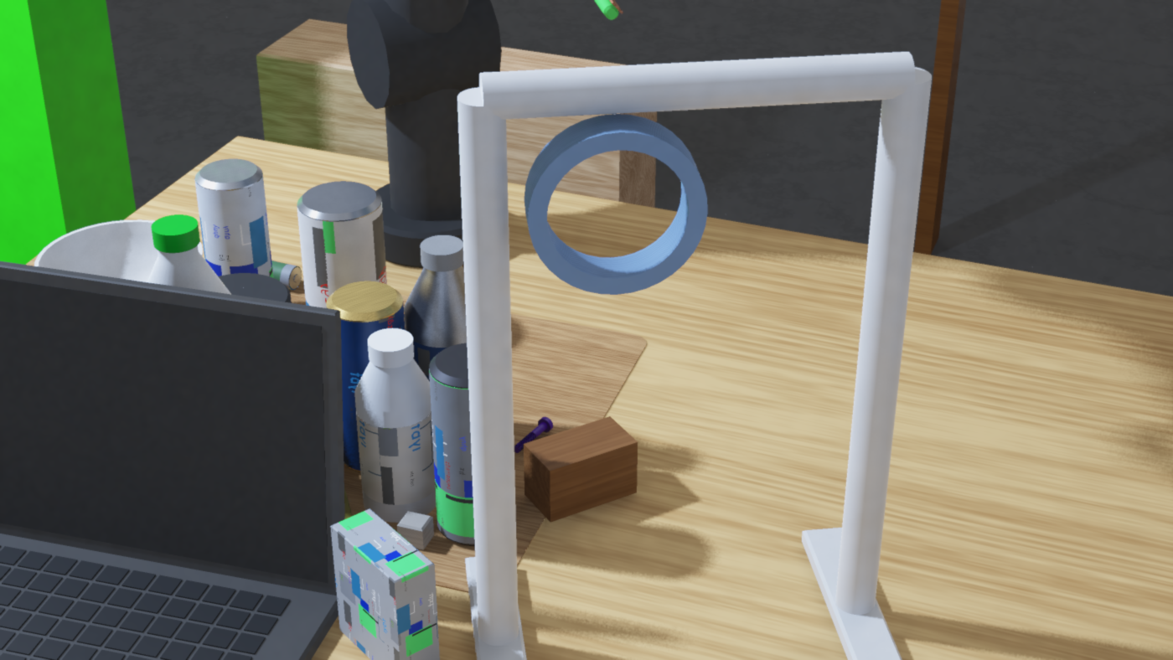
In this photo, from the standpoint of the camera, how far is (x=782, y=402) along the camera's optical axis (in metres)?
1.346

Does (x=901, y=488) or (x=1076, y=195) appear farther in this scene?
(x=1076, y=195)

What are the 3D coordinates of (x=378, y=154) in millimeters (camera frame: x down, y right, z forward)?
(-285, -338, 2847)

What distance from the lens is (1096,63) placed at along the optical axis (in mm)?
4436

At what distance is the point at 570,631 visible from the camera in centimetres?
111.4

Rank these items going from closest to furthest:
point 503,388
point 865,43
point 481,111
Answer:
point 481,111 → point 503,388 → point 865,43

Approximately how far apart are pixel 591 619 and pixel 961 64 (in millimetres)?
3543

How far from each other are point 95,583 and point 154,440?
10.5cm

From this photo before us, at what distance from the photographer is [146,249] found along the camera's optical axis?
1.484 meters

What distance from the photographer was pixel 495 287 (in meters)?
0.956

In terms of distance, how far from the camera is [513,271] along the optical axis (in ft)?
5.009

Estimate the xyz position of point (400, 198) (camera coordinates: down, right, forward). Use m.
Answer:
(-0.115, -0.163, 1.533)

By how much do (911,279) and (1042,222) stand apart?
226.6 centimetres

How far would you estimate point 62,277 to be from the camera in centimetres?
109.1

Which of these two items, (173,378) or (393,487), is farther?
(393,487)

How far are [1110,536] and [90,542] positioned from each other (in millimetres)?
690

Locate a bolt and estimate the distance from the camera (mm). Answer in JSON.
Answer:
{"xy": [541, 427], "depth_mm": 1300}

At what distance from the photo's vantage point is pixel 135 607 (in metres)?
1.115
